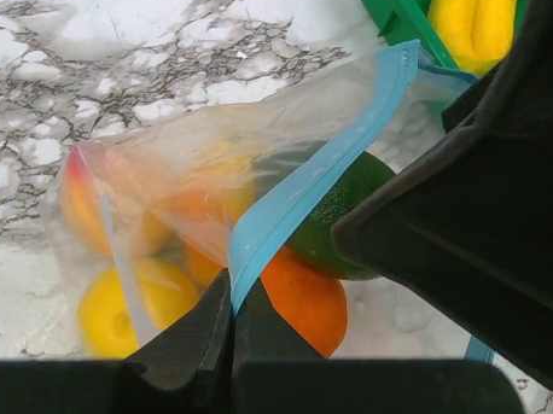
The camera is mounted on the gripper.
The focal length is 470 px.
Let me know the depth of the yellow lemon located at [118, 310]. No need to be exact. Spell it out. eleven inches
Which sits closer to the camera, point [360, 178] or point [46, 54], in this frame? point [360, 178]
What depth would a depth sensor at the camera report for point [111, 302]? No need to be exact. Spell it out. twelve inches
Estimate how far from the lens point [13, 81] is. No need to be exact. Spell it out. fourteen inches
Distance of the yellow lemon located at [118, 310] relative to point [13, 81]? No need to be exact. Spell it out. eight inches
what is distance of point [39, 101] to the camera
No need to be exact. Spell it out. fourteen inches
